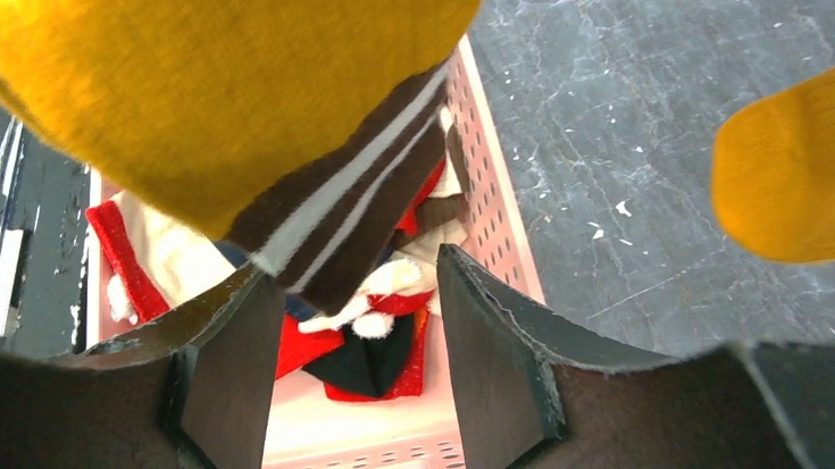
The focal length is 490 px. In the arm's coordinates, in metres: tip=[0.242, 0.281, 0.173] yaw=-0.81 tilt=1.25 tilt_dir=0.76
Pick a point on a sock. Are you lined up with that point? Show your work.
Sock: at (217, 57)
Going straight down, the gripper lands at: (361, 253)
Error right in the picture ≈ -0.018 m
Error up in the picture ≈ 0.007 m
Picture right, in the arm's axes = (cos(yaw), sin(yaw)) = (cos(-0.81), sin(-0.81)) = (0.689, -0.724)
Picture up, in the arm's axes = (-sin(yaw), cos(yaw)) = (0.724, 0.689)
Move = error right × picture right + error up × picture up = -0.018 × (0.689, -0.724) + 0.007 × (0.724, 0.689) = (-0.007, 0.018) m
Goal = tip + move = (0.242, 0.281) + (-0.007, 0.018) = (0.235, 0.299) m
Distance to move = √((-0.007)² + 0.018²) = 0.019 m
Lined up (within 0.02 m)? 0.019 < 0.02, so yes
